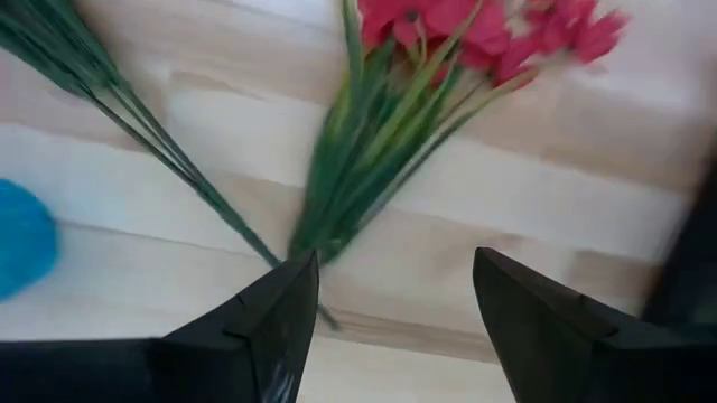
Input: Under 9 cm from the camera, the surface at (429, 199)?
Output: No.
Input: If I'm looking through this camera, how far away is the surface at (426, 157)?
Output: 18.6 cm.
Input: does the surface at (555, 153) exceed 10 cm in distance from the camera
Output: Yes.
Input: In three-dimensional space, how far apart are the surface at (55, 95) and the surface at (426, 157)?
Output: 18.1 cm.
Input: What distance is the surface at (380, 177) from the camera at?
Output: 18.0 cm.
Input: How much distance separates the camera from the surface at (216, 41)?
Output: 16.9 cm.
